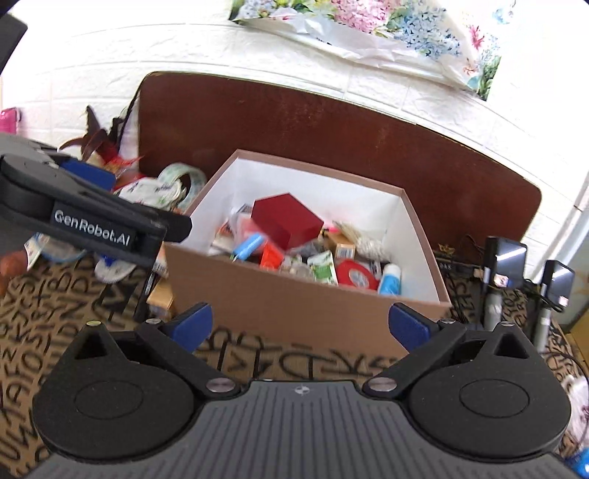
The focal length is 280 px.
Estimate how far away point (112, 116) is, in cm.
43.7
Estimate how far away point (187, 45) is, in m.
0.37
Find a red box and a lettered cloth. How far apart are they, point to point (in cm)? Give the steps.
Red box: at (285, 219), depth ~ 37.6 cm
Lettered cloth: at (92, 313), depth ~ 26.5 cm
Offset across the image ~ 27.3 cm
Depth offset = 37.6 - 26.5 = 11.1 cm
Straight-line distance = sqrt(offset across the image**2 + depth offset**2) = sqrt(27.3**2 + 11.1**2) = 29.5 cm
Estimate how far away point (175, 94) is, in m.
0.40
